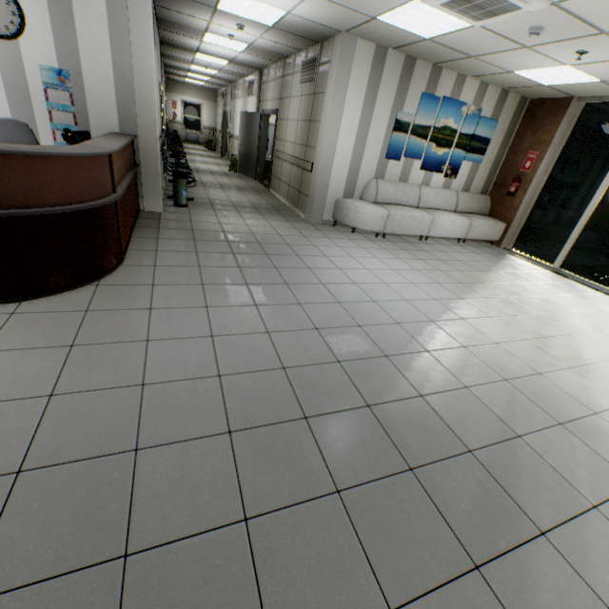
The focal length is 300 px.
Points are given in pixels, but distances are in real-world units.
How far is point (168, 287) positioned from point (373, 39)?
5.51m

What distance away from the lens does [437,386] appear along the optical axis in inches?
101

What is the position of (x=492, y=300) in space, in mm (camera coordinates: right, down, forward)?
(2797, -64, 4531)

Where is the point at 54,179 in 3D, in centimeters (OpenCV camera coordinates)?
(-203, -102, 247)

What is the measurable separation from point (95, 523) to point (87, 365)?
3.66ft

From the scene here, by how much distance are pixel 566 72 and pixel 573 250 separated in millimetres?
3424

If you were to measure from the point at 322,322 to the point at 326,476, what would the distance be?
165 cm

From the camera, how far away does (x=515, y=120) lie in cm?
729

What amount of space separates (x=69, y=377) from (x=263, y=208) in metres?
5.92

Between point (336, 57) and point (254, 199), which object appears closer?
point (336, 57)

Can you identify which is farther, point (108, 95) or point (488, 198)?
point (488, 198)

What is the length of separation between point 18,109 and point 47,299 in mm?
3639

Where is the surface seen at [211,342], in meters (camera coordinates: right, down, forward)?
(-0.78, 0.32, 2.57)

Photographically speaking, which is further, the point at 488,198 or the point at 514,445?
the point at 488,198

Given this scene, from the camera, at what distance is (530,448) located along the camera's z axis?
7.02ft

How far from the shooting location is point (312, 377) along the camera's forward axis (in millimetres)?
2404

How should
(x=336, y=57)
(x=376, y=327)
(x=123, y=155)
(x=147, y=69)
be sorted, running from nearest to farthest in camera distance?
(x=376, y=327) → (x=123, y=155) → (x=147, y=69) → (x=336, y=57)

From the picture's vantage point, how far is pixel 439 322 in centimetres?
361

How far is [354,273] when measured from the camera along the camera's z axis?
178 inches

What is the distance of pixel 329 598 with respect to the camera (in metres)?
1.26

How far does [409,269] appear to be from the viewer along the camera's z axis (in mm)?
5117

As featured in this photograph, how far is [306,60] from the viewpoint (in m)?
6.62

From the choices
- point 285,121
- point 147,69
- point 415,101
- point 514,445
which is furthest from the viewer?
point 285,121
